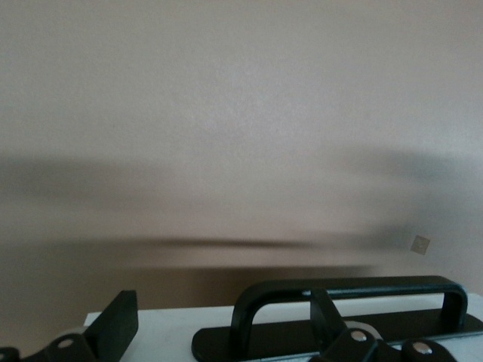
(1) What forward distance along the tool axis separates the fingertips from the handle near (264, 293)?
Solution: 17 millimetres.
